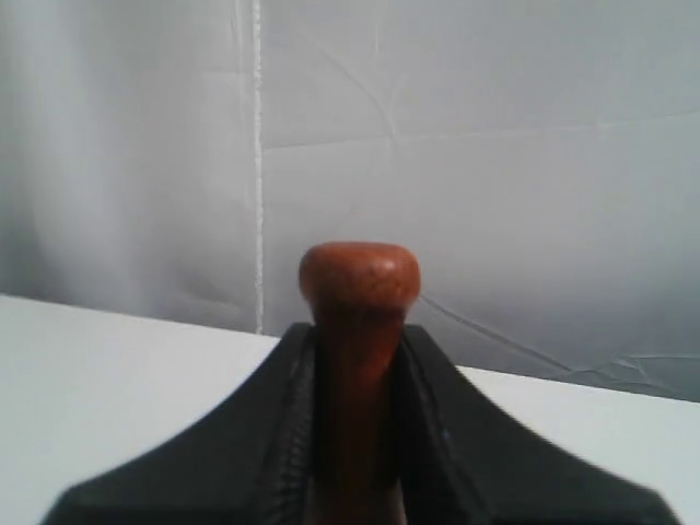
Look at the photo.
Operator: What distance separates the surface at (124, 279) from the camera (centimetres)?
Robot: 62.0 centimetres
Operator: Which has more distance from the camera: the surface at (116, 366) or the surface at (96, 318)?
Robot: The surface at (96, 318)
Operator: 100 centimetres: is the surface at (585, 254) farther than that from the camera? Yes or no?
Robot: No
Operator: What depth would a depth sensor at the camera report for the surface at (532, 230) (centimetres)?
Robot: 46.5 centimetres
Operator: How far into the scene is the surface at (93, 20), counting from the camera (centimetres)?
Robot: 50.5 centimetres
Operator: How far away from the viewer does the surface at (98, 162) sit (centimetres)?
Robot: 56.6 centimetres
